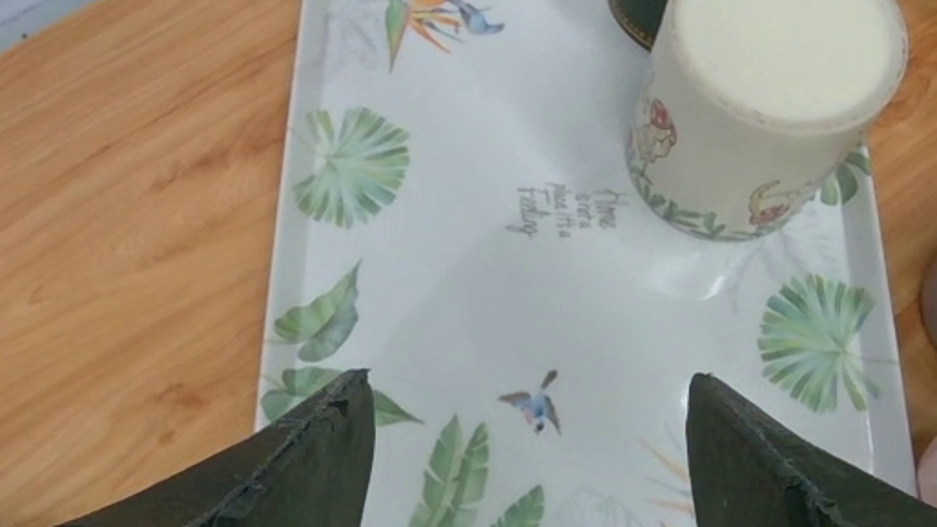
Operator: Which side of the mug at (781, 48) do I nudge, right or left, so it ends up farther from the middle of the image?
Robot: left
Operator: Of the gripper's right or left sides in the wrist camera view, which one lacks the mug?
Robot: left
